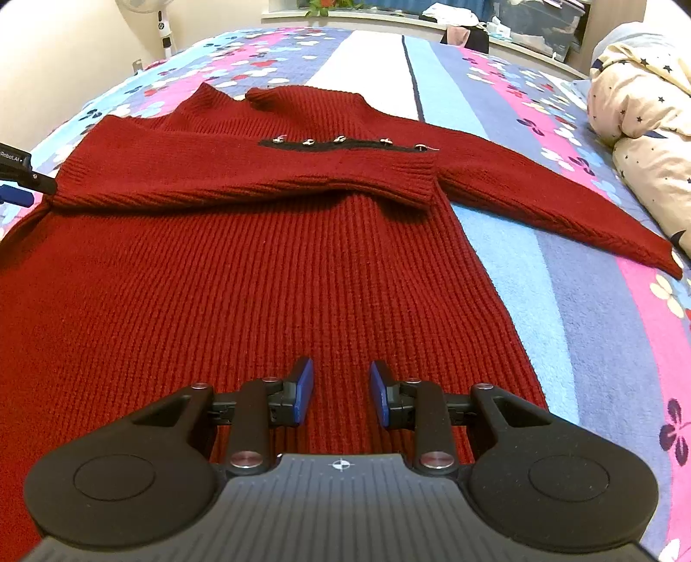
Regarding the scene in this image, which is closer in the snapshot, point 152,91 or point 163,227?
point 163,227

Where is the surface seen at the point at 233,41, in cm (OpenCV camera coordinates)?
(-38.4, -88.5, 85.6)

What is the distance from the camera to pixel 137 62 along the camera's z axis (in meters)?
1.300

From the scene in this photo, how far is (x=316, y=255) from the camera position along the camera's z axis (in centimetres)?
21.1

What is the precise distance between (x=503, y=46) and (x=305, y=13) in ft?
3.695

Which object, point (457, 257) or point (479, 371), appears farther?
point (457, 257)

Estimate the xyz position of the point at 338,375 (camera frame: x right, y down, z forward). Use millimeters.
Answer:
(-1, 44, 163)

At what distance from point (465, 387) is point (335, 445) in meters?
0.074

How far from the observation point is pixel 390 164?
9.60 inches

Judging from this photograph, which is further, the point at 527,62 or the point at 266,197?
the point at 527,62

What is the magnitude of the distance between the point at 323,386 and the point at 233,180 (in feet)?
0.578

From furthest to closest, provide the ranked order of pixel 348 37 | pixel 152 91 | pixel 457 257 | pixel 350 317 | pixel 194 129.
pixel 348 37, pixel 152 91, pixel 194 129, pixel 457 257, pixel 350 317

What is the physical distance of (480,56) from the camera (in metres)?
0.911

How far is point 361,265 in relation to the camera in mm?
202

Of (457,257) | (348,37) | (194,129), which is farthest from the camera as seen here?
(348,37)

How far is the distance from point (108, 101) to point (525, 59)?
6.434ft

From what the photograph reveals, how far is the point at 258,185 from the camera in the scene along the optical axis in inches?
9.13

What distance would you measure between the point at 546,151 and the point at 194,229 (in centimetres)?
52.3

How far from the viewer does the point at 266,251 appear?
0.213 meters

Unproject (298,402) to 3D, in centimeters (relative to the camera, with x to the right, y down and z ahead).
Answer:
(-1.3, 3.5, 9.6)

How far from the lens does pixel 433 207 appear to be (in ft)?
0.763

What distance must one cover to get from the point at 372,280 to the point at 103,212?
25.4 cm

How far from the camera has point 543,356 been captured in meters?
0.187
